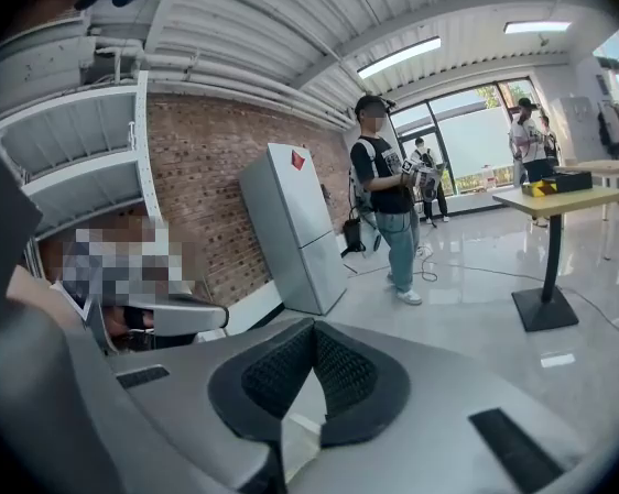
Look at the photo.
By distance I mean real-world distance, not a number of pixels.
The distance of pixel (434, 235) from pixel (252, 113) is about 3.1 m.
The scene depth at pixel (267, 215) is 1.4 m.
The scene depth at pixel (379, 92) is 2.4 m.
